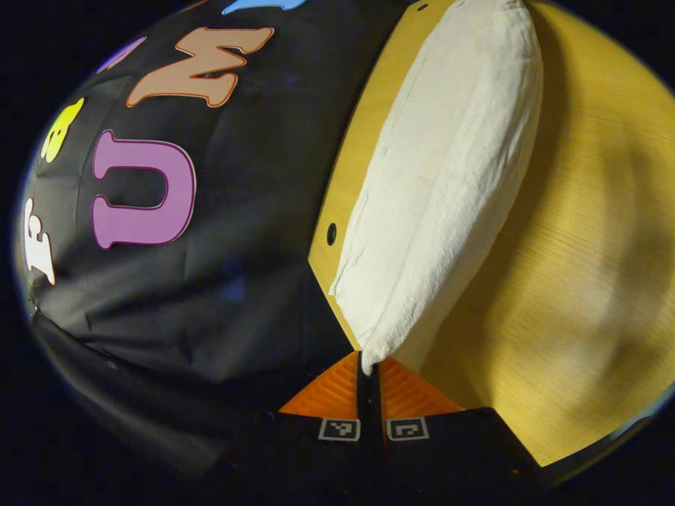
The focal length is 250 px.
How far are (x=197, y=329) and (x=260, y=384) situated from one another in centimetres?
27.8

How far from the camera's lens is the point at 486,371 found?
0.153 meters

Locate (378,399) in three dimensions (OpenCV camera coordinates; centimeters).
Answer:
(1.6, 7.5, 8.8)

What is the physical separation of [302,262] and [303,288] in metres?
0.091

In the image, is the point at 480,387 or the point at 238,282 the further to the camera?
the point at 238,282

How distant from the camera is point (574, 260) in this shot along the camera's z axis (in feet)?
0.333

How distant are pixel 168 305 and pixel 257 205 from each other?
399 millimetres

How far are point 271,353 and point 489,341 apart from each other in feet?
2.220

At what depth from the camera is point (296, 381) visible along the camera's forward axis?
0.693 metres

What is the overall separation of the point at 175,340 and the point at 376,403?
2.283ft

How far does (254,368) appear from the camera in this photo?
2.135ft

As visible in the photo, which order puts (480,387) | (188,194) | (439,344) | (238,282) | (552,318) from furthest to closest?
(238,282) > (188,194) > (439,344) > (480,387) > (552,318)

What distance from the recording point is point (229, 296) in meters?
0.608

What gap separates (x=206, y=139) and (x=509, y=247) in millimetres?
602

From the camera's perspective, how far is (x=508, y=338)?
14.2 cm

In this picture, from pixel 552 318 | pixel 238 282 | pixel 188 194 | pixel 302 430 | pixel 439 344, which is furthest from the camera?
pixel 238 282

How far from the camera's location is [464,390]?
167 millimetres

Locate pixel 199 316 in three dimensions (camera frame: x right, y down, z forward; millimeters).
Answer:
(-390, 195, 569)

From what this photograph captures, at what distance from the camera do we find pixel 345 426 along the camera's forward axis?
2.57 inches

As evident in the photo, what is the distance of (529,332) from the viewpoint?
0.412 ft

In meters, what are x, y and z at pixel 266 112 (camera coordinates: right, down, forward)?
(-0.184, -0.381, 0.471)

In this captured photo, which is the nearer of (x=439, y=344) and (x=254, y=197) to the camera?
(x=439, y=344)

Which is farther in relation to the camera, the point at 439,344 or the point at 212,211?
the point at 212,211
